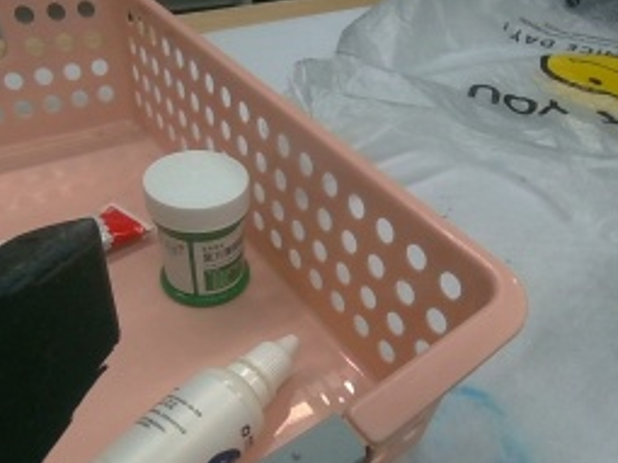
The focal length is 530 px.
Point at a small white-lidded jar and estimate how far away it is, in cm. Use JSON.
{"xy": [197, 178], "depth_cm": 20.4}
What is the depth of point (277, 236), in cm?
23.6
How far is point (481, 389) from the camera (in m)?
0.217
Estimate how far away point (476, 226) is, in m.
0.295
